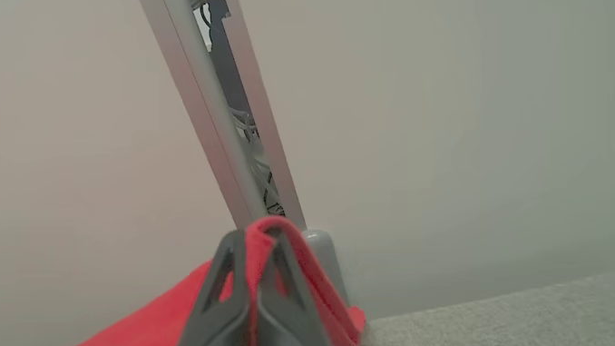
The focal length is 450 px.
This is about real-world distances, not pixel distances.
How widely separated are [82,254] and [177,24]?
0.880ft

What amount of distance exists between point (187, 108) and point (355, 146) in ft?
0.51

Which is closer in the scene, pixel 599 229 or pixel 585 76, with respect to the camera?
pixel 585 76

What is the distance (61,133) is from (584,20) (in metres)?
0.44

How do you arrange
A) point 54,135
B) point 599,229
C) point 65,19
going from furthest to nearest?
point 599,229 → point 54,135 → point 65,19

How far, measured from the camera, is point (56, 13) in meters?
0.35

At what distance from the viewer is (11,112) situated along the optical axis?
0.38m

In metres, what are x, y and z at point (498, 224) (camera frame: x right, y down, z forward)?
(0.182, 0.051, 0.456)

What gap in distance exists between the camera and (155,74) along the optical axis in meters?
0.37

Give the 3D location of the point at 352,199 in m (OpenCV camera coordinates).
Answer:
(0.042, 0.026, 0.445)

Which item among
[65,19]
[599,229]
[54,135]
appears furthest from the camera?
[599,229]

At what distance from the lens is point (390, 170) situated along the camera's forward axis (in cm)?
43.0

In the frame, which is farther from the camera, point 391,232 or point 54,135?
point 391,232

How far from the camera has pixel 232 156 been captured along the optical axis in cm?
41.3

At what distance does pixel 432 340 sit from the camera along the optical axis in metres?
0.18

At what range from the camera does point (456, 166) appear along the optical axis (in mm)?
428

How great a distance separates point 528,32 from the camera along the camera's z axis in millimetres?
372

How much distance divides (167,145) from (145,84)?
58 mm

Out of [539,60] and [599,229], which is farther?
[599,229]

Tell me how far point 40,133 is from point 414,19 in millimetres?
339

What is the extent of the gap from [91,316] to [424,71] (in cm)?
44.6

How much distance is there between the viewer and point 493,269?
1.574 ft

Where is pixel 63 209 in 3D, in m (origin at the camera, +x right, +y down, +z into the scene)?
(-0.249, 0.036, 0.428)
